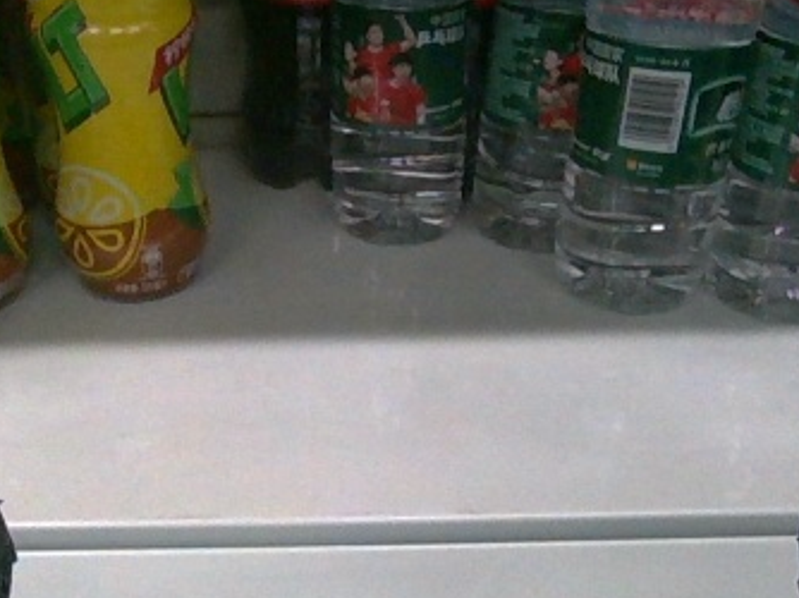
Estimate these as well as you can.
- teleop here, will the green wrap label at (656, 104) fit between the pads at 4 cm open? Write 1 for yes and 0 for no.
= 0
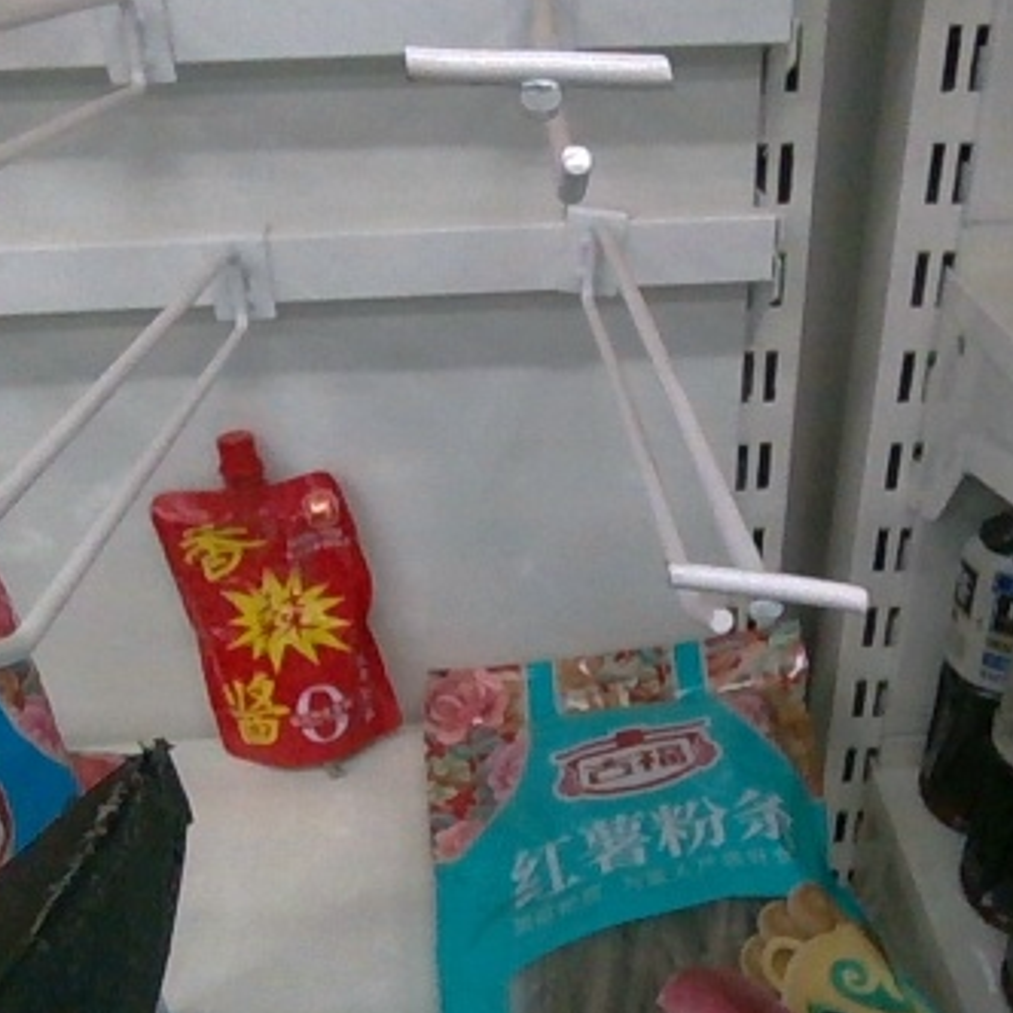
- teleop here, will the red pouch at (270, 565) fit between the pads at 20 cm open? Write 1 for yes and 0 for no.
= 1
